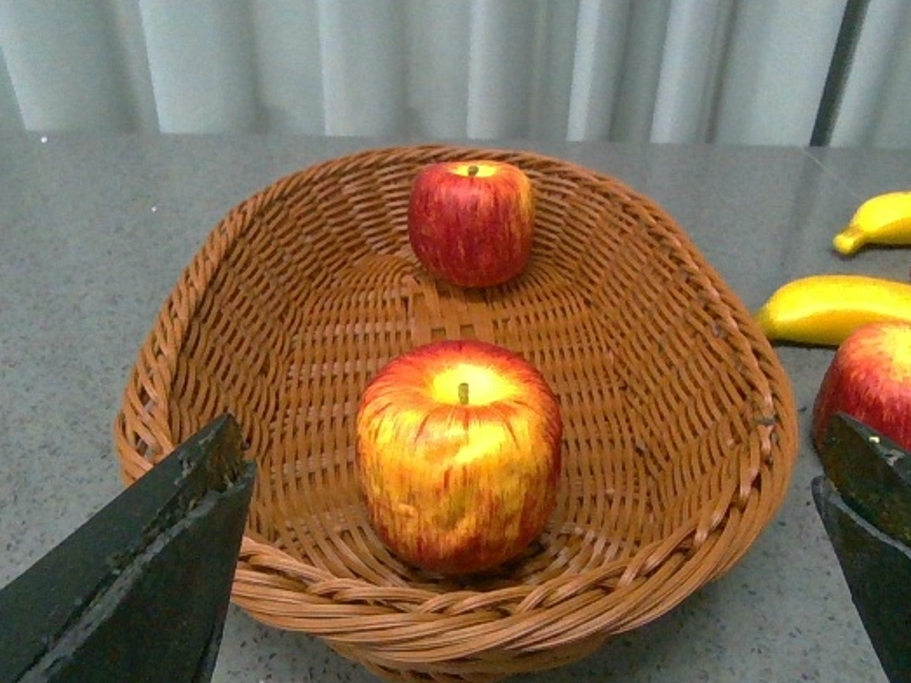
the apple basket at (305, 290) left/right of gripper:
left
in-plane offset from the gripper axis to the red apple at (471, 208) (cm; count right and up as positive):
-0.1, -7.8
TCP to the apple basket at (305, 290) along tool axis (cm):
25.9
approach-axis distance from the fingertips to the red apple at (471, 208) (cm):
25.1
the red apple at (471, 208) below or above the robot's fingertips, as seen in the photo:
above
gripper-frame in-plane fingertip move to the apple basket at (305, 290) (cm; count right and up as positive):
-9.4, -13.2
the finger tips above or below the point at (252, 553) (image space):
above
